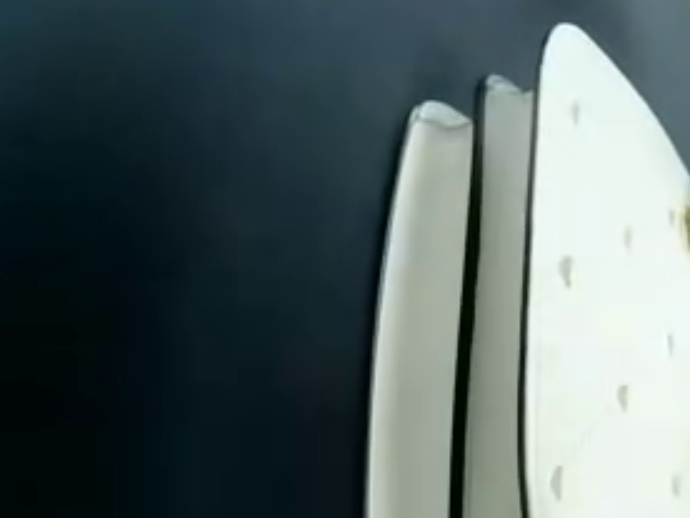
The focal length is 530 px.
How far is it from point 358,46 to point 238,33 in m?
0.044

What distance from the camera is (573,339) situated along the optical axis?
4.16 inches

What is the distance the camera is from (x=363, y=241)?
0.155 m

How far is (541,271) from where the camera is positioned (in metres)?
0.104

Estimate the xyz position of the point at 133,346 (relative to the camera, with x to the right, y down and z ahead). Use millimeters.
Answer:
(-50, 16, 116)

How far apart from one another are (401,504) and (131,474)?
69mm

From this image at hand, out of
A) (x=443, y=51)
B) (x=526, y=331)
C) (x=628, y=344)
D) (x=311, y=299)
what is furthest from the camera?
(x=443, y=51)

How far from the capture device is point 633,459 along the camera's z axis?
109 millimetres

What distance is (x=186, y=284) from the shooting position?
127mm

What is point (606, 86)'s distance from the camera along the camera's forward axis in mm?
151

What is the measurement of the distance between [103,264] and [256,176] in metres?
0.047

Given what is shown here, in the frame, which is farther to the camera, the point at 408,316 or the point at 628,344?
the point at 408,316

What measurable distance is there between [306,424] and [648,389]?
0.092 m

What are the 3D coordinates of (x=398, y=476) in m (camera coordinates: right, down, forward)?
(0.012, 0.056, 0.128)

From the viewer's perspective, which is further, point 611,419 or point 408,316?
point 408,316

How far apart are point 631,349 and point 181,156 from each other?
0.424ft

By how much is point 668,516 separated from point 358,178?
0.135 metres

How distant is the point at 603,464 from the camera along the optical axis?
0.334 feet

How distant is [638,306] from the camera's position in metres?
0.129

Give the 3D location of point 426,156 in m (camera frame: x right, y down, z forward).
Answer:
(0.025, -0.034, 0.171)

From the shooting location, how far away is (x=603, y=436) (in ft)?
0.342

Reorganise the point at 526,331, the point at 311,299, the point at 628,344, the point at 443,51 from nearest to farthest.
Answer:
the point at 526,331 → the point at 628,344 → the point at 311,299 → the point at 443,51
